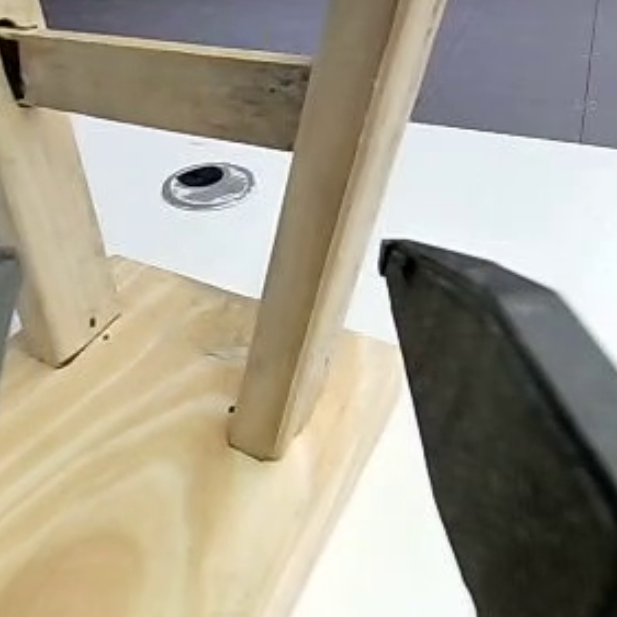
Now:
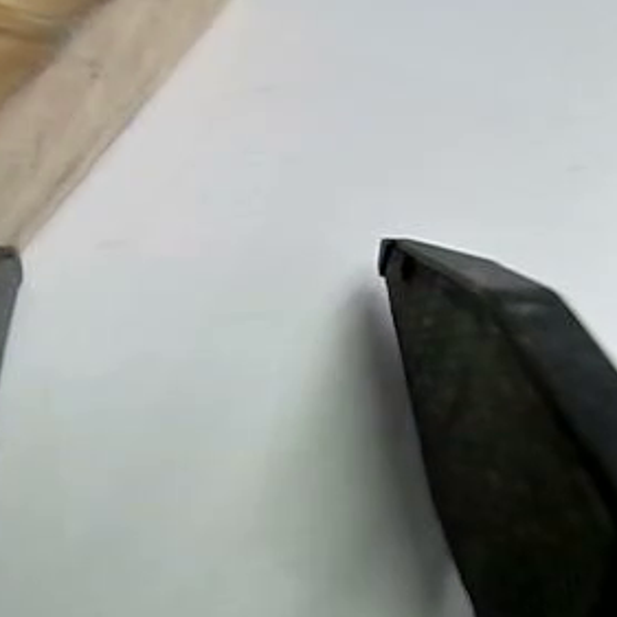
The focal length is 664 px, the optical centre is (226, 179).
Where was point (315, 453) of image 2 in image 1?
out of view
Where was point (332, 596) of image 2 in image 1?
out of view
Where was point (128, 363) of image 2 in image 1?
out of view
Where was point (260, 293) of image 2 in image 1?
out of view
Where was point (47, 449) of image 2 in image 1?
out of view
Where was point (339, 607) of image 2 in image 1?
out of view
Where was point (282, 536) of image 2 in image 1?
out of view
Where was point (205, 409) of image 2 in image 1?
out of view
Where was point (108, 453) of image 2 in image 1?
out of view
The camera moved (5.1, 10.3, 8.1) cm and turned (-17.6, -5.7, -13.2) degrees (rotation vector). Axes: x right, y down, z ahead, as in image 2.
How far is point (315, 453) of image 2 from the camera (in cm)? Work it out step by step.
Same point in image 1: out of view, so can't triangulate
Depth ≈ 9.2 cm
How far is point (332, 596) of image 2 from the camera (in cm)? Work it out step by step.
Same point in image 1: out of view, so can't triangulate
Depth ≈ 8.1 cm
